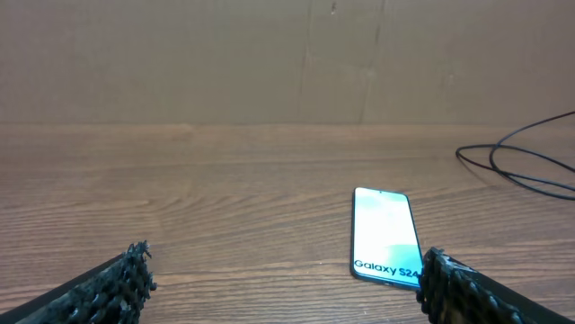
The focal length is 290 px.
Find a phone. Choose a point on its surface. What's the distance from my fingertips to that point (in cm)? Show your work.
Where the fingertips would meet: at (285, 266), depth ≈ 9.5 cm
Phone: at (386, 252), depth ≈ 31.5 cm
Forward = object depth − fingertip depth = 31.5 − 9.5 = 22.0 cm
Right of the fingertips ≈ 10.8 cm
Down from the fingertips ≈ 6.3 cm
Distance = √(forward² + right² + down²) = √(22.0² + 10.8² + 6.3²) = 25.3 cm
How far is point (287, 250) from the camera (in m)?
0.320
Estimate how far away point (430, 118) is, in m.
0.686
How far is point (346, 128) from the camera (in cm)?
62.7
